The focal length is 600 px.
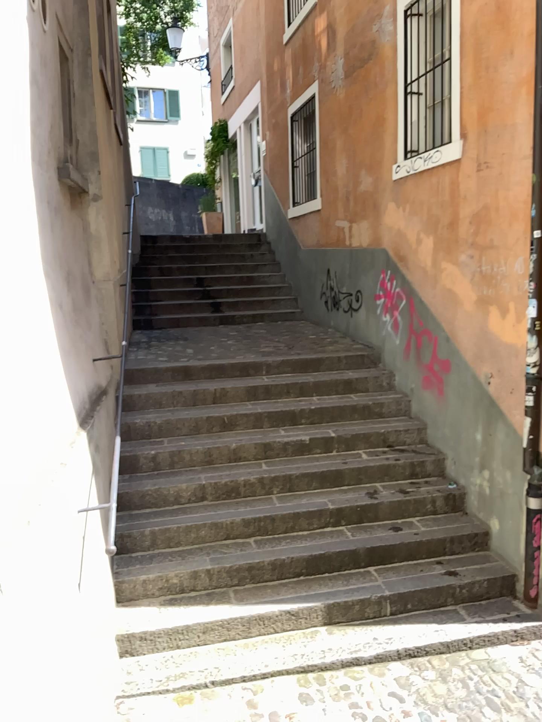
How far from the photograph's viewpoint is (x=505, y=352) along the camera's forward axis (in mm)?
3949

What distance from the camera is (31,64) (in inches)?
119

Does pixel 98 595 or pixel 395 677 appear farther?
pixel 395 677

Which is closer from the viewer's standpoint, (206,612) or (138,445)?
(206,612)

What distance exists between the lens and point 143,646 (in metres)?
3.46

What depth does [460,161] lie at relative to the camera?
14.3 ft

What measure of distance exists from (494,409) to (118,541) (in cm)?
266

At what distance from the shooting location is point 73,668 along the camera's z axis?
7.90ft

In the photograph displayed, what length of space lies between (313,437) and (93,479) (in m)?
1.98

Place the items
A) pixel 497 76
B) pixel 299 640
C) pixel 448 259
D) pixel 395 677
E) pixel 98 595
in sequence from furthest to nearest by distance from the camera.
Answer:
pixel 448 259 > pixel 497 76 > pixel 299 640 > pixel 395 677 > pixel 98 595

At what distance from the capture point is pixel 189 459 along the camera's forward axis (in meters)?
4.58

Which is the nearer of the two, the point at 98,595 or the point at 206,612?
the point at 98,595

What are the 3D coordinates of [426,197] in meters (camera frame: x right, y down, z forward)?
(1.25, -1.31, 4.88)

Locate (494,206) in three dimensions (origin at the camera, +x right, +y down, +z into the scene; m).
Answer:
(1.47, -1.01, 3.99)

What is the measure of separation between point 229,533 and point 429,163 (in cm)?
322

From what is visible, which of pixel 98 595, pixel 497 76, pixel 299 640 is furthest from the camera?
pixel 497 76

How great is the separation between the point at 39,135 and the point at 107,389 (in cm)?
201

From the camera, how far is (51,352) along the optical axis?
10.2 ft

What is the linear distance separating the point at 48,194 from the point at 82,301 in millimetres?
1084

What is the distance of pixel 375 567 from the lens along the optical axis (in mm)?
4031

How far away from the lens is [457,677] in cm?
327

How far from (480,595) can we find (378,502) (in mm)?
899

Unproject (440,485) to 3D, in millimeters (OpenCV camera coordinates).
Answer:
(1278, 959, 4582)
